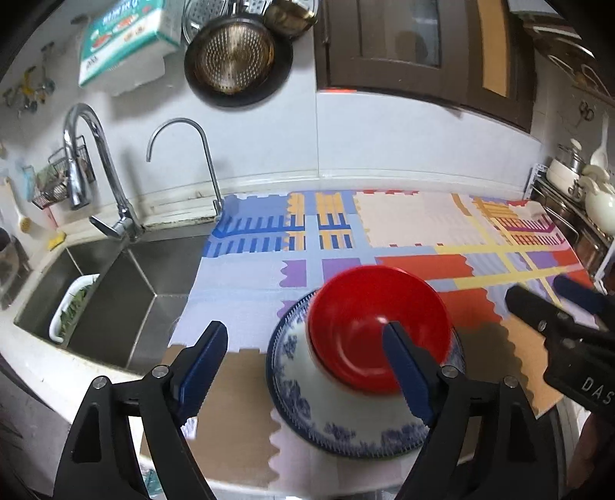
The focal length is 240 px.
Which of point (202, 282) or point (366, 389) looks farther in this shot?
point (202, 282)

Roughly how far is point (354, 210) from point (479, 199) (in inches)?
15.87

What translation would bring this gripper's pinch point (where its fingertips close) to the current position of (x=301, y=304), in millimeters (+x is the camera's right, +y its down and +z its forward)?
(-3, 17, 151)

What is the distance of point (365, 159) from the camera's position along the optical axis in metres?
0.511

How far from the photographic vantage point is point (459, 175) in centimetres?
52.4

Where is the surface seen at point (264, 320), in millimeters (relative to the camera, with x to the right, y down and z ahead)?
(-53, 77, 298)

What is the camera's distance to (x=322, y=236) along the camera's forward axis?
42.7 centimetres

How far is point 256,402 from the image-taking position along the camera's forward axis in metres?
0.215

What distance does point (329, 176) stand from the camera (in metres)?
0.536

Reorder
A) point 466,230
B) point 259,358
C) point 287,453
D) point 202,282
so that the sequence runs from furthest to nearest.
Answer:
point 466,230
point 202,282
point 259,358
point 287,453

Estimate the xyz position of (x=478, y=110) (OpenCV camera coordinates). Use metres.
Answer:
(0.503, -0.438, 0.435)

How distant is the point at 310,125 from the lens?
45.6 cm

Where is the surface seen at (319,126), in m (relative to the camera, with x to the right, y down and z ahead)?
(0.033, -0.297, 0.458)

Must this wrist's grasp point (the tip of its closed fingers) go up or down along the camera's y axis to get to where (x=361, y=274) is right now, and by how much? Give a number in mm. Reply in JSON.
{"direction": "up", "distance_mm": 22}

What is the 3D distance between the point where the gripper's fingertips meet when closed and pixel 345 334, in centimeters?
9.5

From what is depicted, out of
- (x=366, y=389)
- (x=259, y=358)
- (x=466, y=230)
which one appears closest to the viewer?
(x=366, y=389)

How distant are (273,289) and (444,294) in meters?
0.257

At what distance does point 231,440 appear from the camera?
0.181 meters

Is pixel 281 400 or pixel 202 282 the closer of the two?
pixel 281 400

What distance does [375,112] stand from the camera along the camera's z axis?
1.419 feet

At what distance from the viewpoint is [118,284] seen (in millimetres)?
452

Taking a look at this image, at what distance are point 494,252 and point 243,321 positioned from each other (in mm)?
488

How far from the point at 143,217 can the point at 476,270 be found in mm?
808

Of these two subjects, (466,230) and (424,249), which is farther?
(466,230)

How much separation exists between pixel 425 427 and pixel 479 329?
174 millimetres

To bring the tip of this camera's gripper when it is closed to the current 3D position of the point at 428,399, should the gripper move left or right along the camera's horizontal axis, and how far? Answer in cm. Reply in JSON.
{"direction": "right", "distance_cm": 4.2}

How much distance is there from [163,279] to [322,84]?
0.645m
